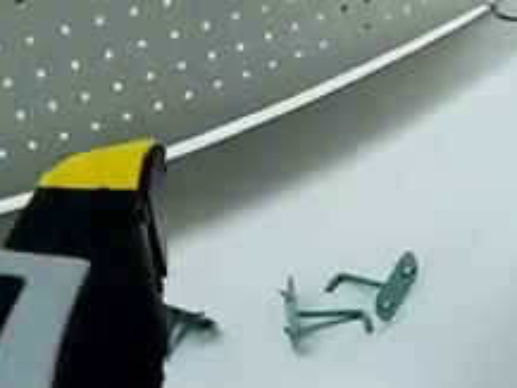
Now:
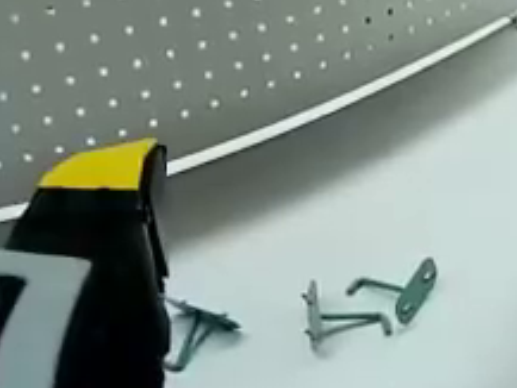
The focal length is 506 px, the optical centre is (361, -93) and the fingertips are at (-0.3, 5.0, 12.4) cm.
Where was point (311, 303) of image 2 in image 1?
[289, 300]
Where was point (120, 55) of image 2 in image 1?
[94, 47]
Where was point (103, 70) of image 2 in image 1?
[76, 62]
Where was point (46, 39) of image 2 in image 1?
[20, 31]
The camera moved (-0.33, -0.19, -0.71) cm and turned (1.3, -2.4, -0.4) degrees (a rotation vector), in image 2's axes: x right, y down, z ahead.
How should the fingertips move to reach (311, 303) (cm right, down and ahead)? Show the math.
Match in image 1: (289, 300)
Lens distortion: too large to triangulate
Depth by eye ~ 20.9 cm
Right of the camera ~ -2.7 cm
Down from the camera ~ 21.3 cm
From the fingertips = (right, down, depth) - fingertips = (-2.7, 21.3, 20.9) - (-0.3, 5.0, 12.4) = (-2.4, 16.3, 8.5) cm
Between the fingers? no
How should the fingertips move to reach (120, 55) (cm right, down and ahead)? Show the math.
Match in image 1: (94, 47)
Lens distortion: too large to triangulate
Depth by eye ~ 31.0 cm
Right of the camera ~ -16.7 cm
Down from the camera ~ 10.3 cm
From the fingertips = (right, down, depth) - fingertips = (-16.7, 10.3, 31.0) - (-0.3, 5.0, 12.4) = (-16.4, 5.3, 18.6) cm
Between the fingers? no
